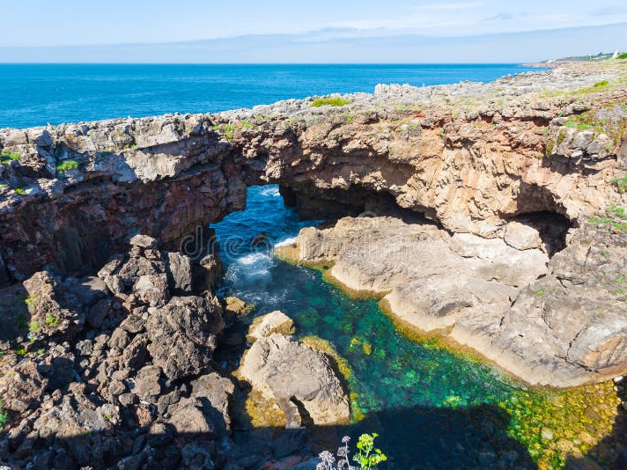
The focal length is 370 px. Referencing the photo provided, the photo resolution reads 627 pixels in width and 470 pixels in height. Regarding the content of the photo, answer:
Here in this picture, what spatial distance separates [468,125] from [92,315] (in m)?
26.9

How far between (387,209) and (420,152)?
869 cm

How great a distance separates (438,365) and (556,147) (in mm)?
14838

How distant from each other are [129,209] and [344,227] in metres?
18.8

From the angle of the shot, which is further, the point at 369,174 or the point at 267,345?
the point at 369,174

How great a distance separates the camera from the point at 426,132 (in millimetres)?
28350

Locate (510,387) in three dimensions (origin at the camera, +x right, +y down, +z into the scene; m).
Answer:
(11.23, 8.72, 21.23)

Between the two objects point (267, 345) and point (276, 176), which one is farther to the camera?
point (276, 176)

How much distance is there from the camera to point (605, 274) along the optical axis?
20.4 meters

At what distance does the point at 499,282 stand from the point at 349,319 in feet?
36.4

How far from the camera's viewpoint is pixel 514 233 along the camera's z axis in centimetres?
2666

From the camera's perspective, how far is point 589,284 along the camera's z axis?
68.0ft

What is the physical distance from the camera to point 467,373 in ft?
73.2

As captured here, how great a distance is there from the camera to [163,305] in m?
23.7

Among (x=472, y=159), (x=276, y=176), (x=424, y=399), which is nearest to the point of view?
(x=424, y=399)

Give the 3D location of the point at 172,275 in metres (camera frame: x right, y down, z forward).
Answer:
(-10.07, 2.91, 26.41)

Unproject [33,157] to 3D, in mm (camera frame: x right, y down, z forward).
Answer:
(-16135, -4498, 21379)

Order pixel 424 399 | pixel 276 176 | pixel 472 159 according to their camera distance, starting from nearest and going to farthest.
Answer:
pixel 424 399
pixel 472 159
pixel 276 176

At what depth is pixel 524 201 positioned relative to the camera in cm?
2548

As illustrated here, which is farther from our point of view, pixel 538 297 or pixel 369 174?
pixel 369 174

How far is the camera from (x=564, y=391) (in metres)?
20.6

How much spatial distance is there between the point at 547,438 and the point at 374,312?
12623 mm

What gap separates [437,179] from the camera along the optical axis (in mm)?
29213
